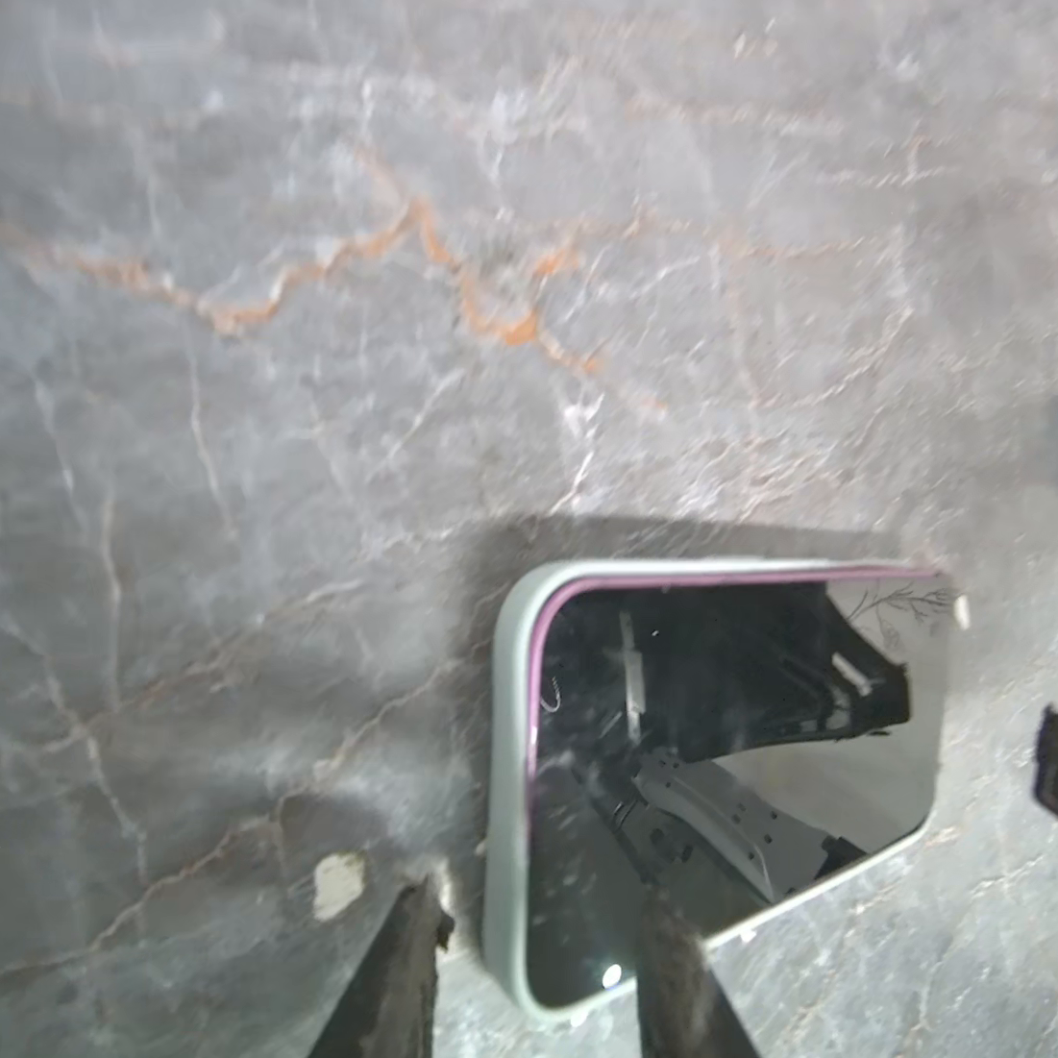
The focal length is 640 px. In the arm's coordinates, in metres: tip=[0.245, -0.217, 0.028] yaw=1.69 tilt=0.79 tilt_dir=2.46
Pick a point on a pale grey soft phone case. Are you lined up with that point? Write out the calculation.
Pale grey soft phone case: pixel (509, 777)
Going straight down, the gripper lands at: (489, 887)
Error right in the picture ≈ 0.003 m
Error up in the picture ≈ 0.016 m
Picture right, in the arm's axes = (cos(yaw), sin(yaw)) = (cos(1.69), sin(1.69)) = (-0.119, 0.993)
Picture up, in the arm's axes = (-sin(yaw), cos(yaw)) = (-0.993, -0.119)
Move = error right × picture right + error up × picture up = 0.003 × (-0.119, 0.993) + 0.016 × (-0.993, -0.119) = (-0.016, 0.001) m
New position = tip + move = (0.245, -0.217) + (-0.016, 0.001) = (0.229, -0.216) m
Length of the move = √((-0.016)² + 0.001²) = 0.016 m
Lined up (within 0.02 m)? 0.016 < 0.02, so yes
